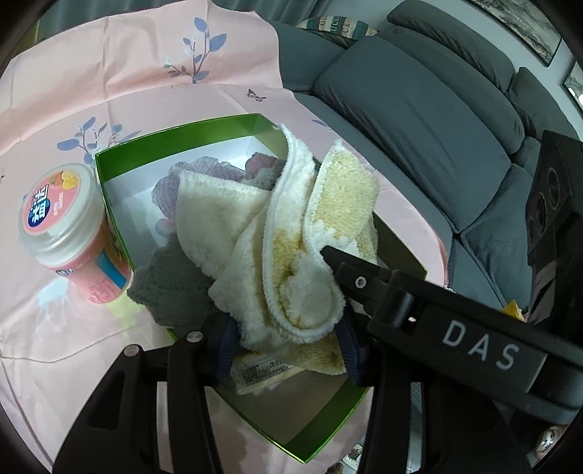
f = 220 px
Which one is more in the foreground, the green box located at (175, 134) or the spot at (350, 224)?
The spot at (350, 224) is nearer.
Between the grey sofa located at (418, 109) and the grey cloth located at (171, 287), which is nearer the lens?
It looks like the grey cloth is nearer.
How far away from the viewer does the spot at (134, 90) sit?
298 millimeters.
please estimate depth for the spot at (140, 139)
Roughly 152 millimeters from the viewpoint.
